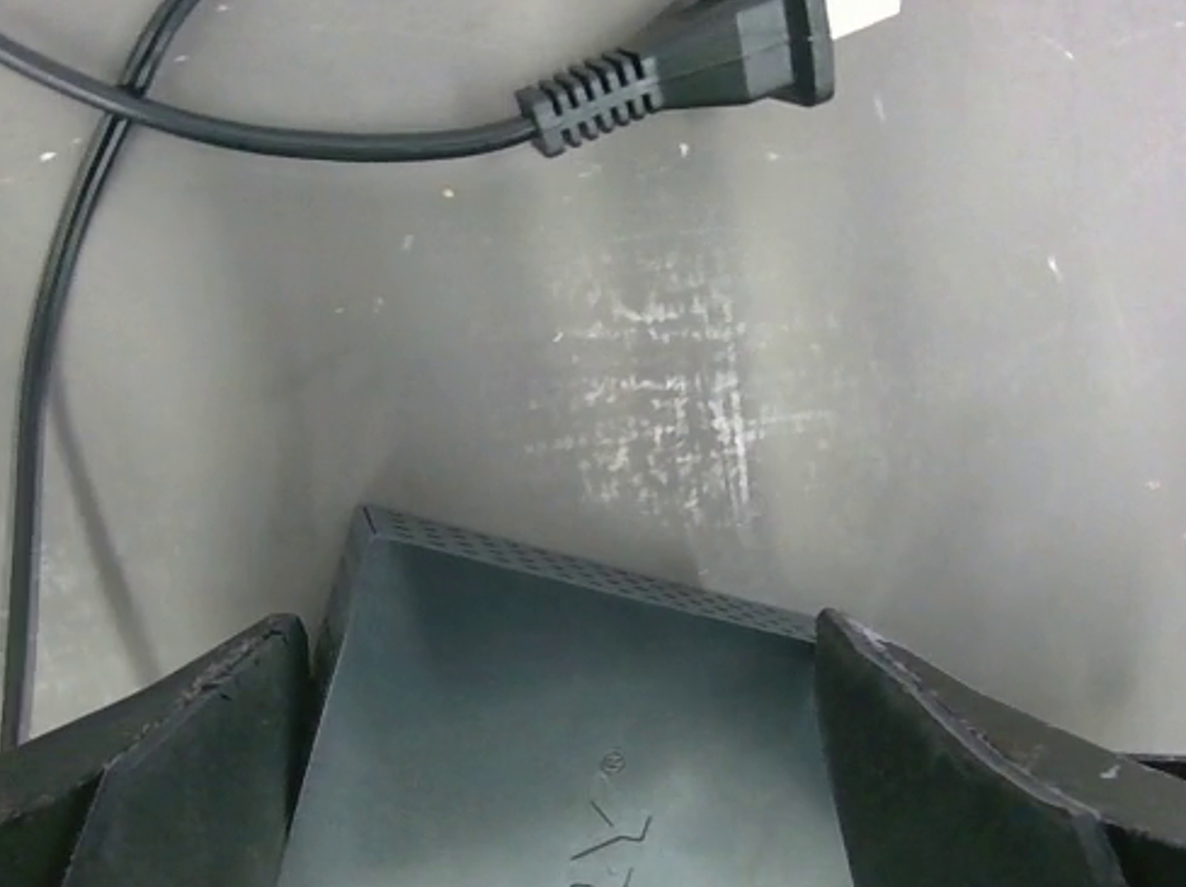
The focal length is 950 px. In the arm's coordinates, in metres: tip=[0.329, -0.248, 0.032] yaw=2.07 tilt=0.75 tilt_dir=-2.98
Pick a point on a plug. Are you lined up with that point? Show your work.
Plug: at (750, 37)
Going straight down, the gripper lands at: (561, 639)
Error right in the picture: about 0.025 m
Error up in the picture: about 0.088 m
Picture right, in the arm's axes = (cos(yaw), sin(yaw)) = (cos(2.07), sin(2.07)) = (-0.479, 0.878)
Picture up, in the arm's axes = (-sin(yaw), cos(yaw)) = (-0.878, -0.479)
Move = error right * picture right + error up * picture up = 0.025 * (-0.479, 0.878) + 0.088 * (-0.878, -0.479) = (-0.089, -0.020) m
New position = tip + move = (0.329, -0.248) + (-0.089, -0.020) = (0.240, -0.268) m
Distance to move = sqrt((-0.089)^2 + (-0.020)^2) = 0.091 m
Lined up (within 0.02 m)? 0.091 >= 0.02, so no
